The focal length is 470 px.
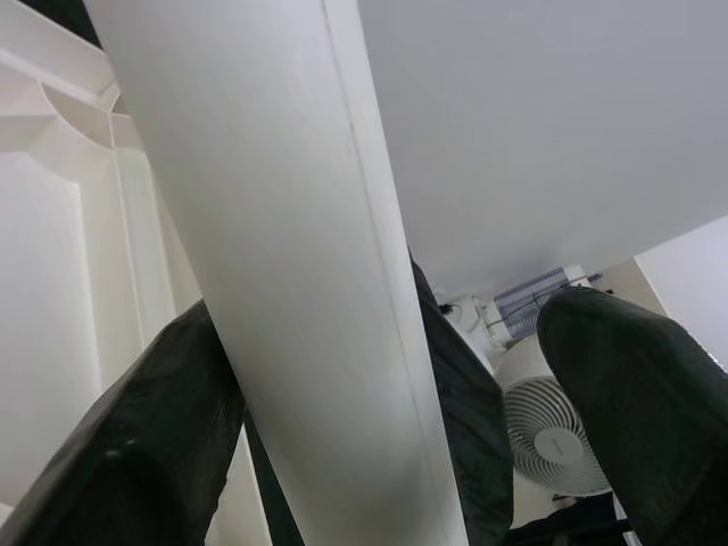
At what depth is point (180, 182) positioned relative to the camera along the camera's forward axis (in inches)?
2.43

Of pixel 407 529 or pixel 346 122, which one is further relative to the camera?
pixel 407 529

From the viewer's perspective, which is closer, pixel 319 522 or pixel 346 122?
pixel 346 122

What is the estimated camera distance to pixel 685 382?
0.061 meters

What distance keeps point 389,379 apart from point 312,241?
0.025 m

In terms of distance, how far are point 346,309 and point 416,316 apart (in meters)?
0.014

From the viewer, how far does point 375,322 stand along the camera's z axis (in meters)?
0.068

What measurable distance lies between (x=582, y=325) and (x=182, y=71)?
0.076m

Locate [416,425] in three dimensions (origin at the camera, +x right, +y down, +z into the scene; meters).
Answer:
(0.008, 0.026, 0.077)

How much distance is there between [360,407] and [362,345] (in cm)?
1.1

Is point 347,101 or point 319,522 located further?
point 319,522

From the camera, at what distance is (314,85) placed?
0.058m

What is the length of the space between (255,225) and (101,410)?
3.1cm

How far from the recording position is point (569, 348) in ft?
0.291

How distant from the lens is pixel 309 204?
0.060 meters

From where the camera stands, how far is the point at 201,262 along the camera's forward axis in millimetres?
66

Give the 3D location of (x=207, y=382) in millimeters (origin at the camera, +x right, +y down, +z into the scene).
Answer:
(-24, 17, 70)

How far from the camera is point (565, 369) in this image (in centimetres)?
9.0

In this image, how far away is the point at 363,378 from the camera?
70 mm

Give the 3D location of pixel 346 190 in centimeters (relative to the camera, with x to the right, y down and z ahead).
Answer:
(-0.3, -1.1, 6.2)
